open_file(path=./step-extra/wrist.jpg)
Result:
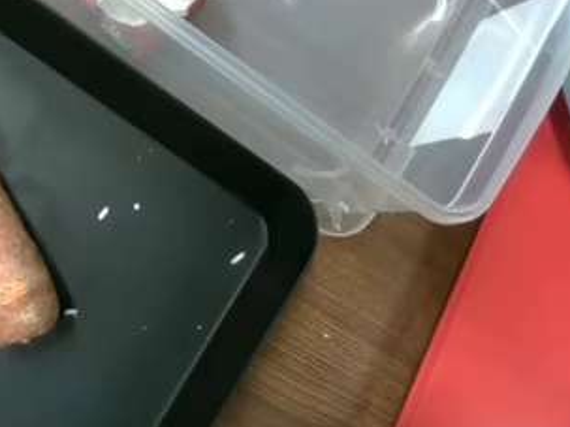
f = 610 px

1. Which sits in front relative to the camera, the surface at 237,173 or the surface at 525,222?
surface at 237,173
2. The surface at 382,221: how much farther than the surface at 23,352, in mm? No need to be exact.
65
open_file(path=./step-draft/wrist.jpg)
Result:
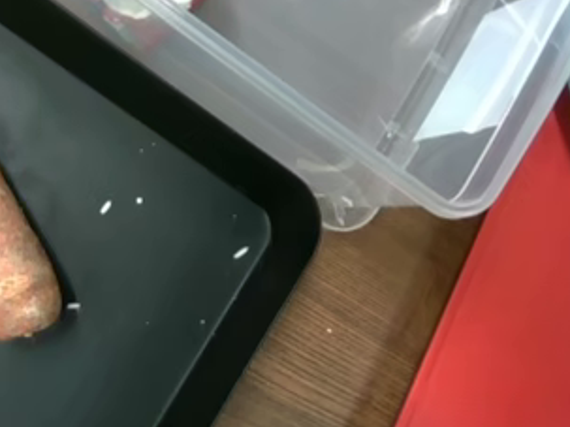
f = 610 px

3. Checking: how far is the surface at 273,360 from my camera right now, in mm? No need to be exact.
298
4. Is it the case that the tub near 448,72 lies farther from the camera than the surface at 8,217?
yes
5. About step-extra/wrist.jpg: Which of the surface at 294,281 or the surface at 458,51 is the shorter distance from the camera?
surface at 294,281
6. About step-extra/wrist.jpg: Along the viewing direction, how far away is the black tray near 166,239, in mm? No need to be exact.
285
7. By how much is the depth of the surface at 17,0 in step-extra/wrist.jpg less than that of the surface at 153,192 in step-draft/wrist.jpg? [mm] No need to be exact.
38
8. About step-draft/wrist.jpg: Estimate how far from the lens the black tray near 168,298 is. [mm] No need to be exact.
282
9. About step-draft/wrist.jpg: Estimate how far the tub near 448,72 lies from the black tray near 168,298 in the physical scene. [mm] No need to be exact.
182
